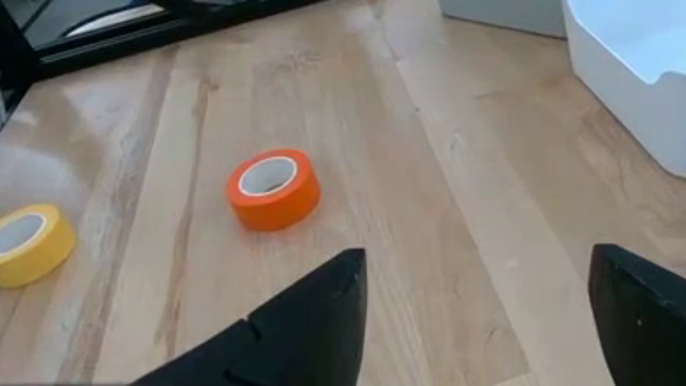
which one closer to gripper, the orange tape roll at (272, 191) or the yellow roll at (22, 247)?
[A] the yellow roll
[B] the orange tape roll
B
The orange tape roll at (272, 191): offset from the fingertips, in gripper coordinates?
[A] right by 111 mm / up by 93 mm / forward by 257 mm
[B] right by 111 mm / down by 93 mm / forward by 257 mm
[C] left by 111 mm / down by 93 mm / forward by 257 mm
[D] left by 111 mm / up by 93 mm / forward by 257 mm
C
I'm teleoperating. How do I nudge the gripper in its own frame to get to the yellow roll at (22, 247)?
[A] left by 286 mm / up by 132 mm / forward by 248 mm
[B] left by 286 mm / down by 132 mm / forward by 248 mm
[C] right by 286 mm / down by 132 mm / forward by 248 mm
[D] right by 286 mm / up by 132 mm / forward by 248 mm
B
